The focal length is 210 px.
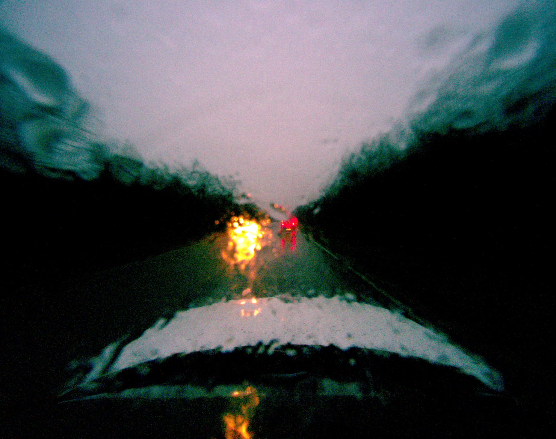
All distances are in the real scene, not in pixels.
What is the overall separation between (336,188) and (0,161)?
2826 centimetres

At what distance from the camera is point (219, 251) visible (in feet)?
32.9

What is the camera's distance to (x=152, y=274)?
5.97 m

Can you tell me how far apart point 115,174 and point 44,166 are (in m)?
3.37

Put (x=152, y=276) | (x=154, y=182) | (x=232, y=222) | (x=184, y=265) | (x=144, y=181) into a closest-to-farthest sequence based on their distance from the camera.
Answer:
(x=152, y=276) → (x=184, y=265) → (x=154, y=182) → (x=144, y=181) → (x=232, y=222)

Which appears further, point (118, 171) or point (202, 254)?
point (118, 171)

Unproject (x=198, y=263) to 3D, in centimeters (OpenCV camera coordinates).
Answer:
(-296, 157, 739)

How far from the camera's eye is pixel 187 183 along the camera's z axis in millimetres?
22462

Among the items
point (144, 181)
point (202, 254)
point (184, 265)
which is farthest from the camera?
point (144, 181)

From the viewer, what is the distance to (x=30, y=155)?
998cm

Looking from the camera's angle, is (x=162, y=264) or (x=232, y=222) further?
(x=232, y=222)

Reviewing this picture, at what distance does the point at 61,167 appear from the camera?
9.89 metres

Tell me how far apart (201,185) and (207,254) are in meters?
26.1

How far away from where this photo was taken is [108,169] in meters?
12.6

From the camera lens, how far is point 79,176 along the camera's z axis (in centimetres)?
1279

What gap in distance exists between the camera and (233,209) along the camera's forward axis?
4111cm

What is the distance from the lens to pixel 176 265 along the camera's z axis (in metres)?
7.09

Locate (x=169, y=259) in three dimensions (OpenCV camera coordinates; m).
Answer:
(-4.44, 1.59, 8.24)

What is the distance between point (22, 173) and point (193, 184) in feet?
48.8

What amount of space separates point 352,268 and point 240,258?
13.9ft

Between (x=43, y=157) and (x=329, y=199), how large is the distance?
28.4 metres

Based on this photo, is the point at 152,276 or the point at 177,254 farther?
the point at 177,254

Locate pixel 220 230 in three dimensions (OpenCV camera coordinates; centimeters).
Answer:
(-845, 170, 2867)
